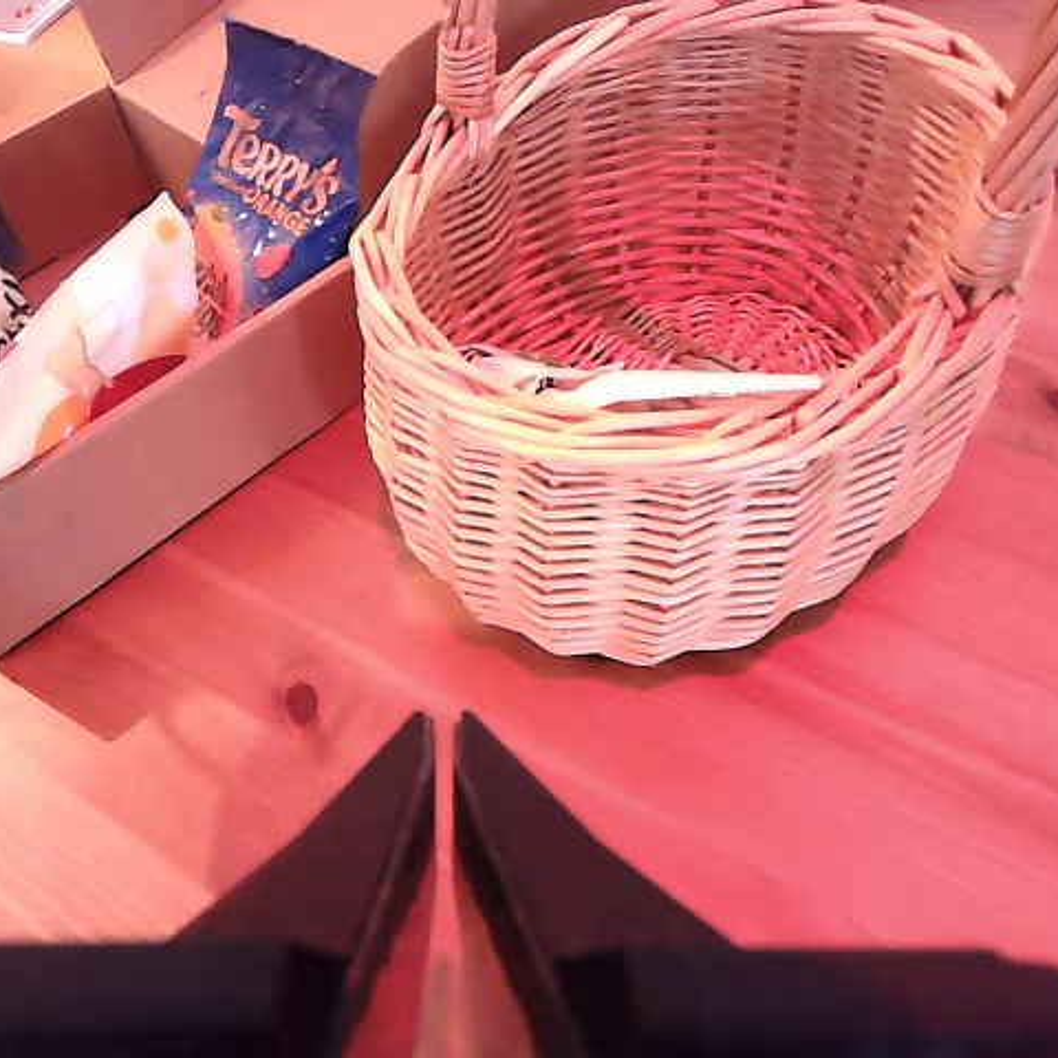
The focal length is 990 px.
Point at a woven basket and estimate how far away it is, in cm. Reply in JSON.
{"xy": [699, 186], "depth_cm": 38.5}
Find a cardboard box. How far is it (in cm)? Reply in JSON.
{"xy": [3, 563], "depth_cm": 34.1}
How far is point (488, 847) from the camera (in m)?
0.096
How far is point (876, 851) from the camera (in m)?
0.287
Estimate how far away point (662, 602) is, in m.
0.278
